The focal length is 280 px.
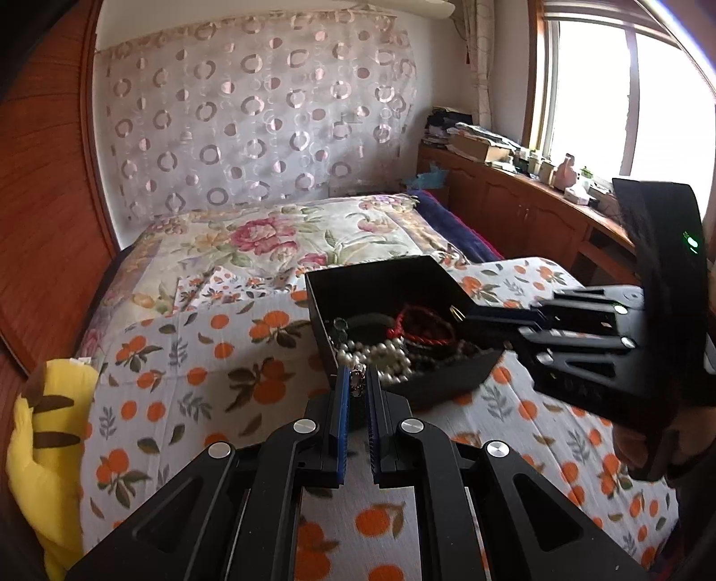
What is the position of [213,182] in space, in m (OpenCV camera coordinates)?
(-1.014, -0.857, 1.611)

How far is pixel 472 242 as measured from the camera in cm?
102.2

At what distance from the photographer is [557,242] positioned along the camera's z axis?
3.610ft

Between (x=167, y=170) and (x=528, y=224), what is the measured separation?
7.573 ft

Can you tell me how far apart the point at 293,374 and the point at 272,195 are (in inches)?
75.63

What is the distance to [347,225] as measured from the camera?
1.079 m

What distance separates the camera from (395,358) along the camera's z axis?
20.1 cm

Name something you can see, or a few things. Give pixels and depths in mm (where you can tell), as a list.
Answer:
- black box (359,287): 258 mm
- small silvery earring (357,380)

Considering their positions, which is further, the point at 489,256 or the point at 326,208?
the point at 326,208

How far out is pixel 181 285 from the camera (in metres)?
0.721

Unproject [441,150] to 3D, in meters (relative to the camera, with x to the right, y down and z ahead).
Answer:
(0.619, -1.143, 1.751)

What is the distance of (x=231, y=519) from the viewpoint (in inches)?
1.97

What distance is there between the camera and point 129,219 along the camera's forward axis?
1449 mm

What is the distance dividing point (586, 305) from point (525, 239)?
1443 millimetres

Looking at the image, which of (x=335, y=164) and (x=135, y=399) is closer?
(x=135, y=399)

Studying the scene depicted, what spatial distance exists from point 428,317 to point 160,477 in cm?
27.2

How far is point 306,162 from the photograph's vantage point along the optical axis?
1783mm

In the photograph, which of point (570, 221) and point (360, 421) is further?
point (570, 221)
